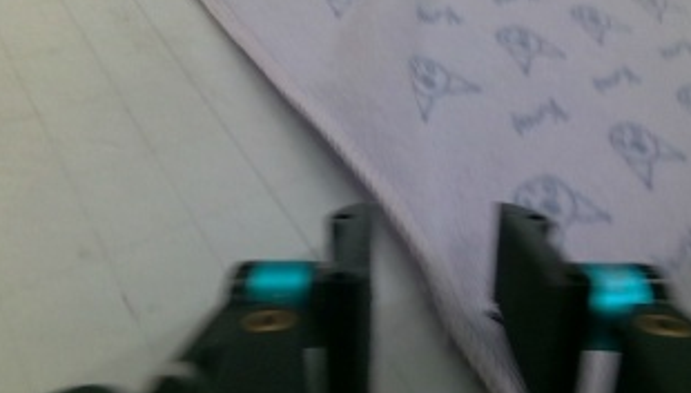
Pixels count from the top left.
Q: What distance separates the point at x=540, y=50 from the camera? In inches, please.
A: About 7.3 inches.
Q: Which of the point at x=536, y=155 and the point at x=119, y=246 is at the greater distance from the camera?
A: The point at x=536, y=155.
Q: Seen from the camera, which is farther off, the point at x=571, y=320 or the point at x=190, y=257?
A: The point at x=190, y=257.
